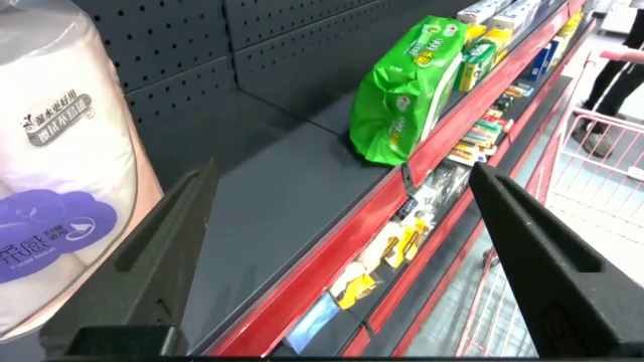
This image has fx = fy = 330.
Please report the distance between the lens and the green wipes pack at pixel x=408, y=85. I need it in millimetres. 309
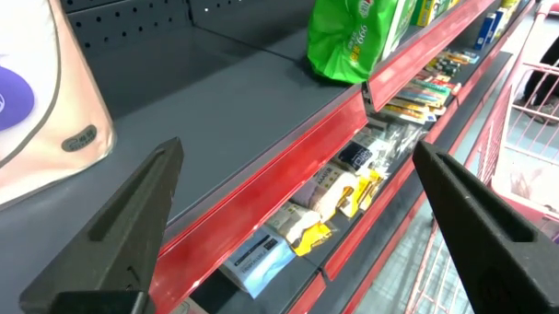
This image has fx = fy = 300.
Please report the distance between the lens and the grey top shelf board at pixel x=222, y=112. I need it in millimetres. 295
